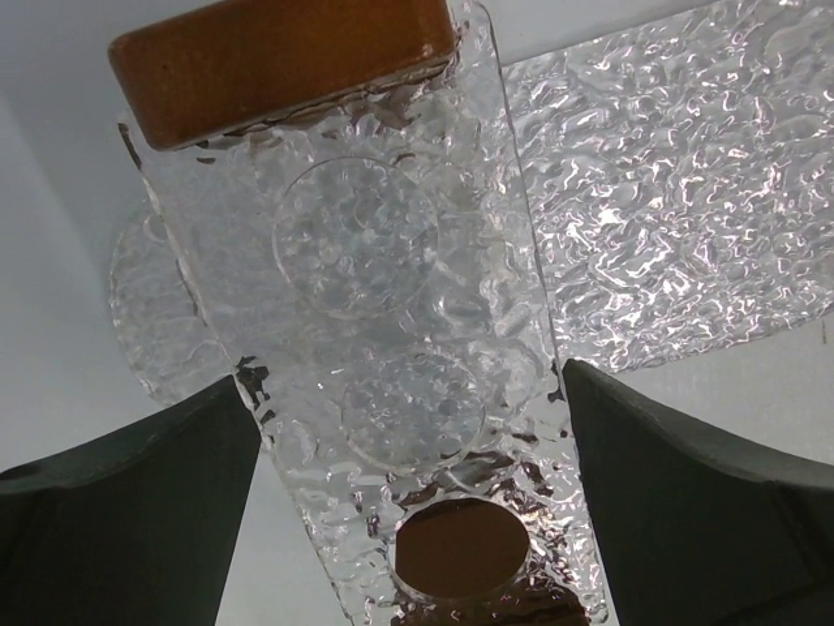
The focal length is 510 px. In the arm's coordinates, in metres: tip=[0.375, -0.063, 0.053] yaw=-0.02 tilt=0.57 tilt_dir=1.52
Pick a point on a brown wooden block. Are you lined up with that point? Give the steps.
Brown wooden block: pixel (227, 65)
Where the gripper would land: (415, 377)
Offset right in the picture ~ -0.033 m
Offset up in the picture ~ 0.077 m
Picture right, in the arm's axes = (cos(yaw), sin(yaw)) = (cos(-0.02), sin(-0.02)) = (1.000, -0.020)
Picture up, in the arm's axes = (-sin(yaw), cos(yaw)) = (0.020, 1.000)
Move = offset right * picture right + offset up * picture up = -0.033 * (1.000, -0.020) + 0.077 * (0.020, 1.000) = (-0.031, 0.078) m
New position = tip + move = (0.375, -0.063) + (-0.031, 0.078) = (0.344, 0.015) m
Length of the move = sqrt((-0.031)**2 + 0.078**2) = 0.084 m
Lined up (within 0.02 m)? 0.084 >= 0.02, so no
